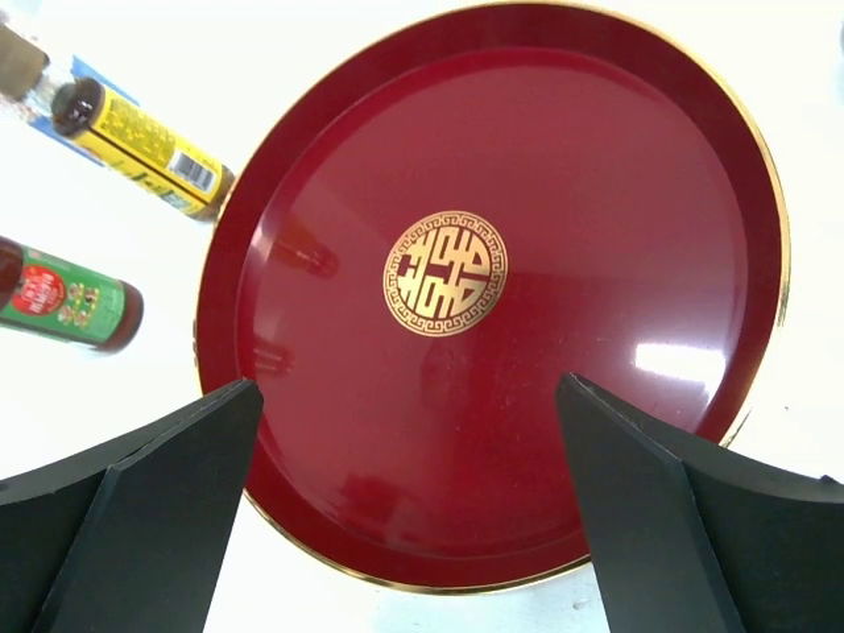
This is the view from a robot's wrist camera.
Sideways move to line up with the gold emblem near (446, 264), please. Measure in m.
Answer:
0.018 metres to the right
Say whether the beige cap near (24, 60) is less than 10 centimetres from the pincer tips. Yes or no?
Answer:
no
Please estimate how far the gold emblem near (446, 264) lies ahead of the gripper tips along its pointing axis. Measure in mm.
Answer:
120 millimetres
